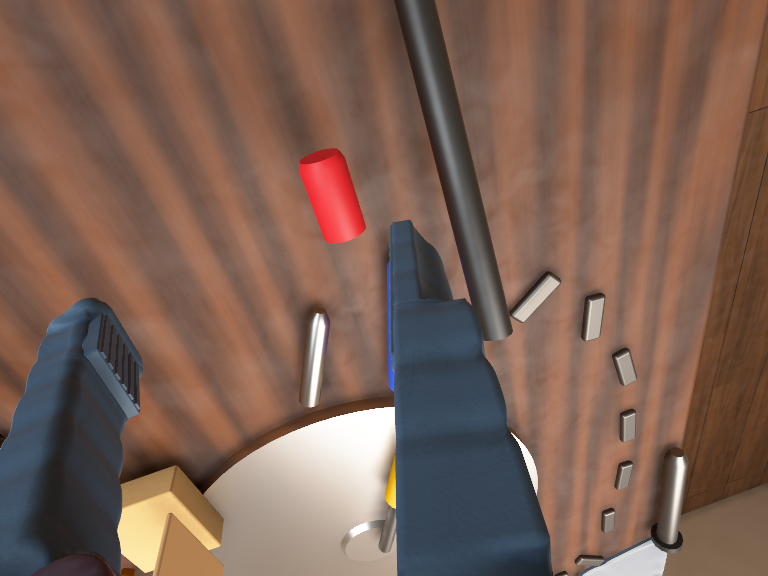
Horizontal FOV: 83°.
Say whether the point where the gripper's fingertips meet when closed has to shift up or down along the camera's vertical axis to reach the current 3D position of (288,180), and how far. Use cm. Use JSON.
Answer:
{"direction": "up", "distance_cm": 6.5}

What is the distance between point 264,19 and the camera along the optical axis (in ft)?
0.86

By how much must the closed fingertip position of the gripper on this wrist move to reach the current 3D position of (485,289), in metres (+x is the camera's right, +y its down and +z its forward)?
(0.058, 0.013, 0.076)

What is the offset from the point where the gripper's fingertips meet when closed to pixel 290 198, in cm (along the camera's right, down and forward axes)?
(-7.4, -5.4, 12.6)

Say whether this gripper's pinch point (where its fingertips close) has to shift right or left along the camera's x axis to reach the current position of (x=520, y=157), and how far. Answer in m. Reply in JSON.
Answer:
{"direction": "right", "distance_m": 0.102}

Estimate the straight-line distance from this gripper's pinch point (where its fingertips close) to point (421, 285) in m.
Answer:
0.06

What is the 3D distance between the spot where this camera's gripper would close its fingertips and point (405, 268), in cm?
5.0

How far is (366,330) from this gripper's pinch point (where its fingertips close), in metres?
0.21

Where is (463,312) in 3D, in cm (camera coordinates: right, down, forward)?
(2.0, 0.6, 11.1)

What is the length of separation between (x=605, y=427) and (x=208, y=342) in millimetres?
485

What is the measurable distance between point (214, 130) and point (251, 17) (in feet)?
0.23

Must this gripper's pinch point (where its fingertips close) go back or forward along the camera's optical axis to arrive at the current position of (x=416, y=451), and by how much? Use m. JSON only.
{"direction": "back", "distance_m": 0.117}

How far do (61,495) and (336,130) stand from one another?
26.2 centimetres

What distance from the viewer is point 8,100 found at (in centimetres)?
25.5

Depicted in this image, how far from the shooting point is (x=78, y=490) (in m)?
0.10

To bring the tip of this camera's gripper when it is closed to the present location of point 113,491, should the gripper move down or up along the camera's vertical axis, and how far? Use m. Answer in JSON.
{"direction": "down", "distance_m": 0.069}

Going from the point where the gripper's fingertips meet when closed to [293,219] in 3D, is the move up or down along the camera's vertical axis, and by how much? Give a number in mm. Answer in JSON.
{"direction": "up", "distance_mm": 39}

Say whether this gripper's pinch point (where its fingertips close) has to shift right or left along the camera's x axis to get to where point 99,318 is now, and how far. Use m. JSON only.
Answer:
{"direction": "left", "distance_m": 0.115}

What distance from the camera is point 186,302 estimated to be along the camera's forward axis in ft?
1.13

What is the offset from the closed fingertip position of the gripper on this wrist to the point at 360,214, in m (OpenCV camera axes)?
(-0.020, -0.033, 0.073)
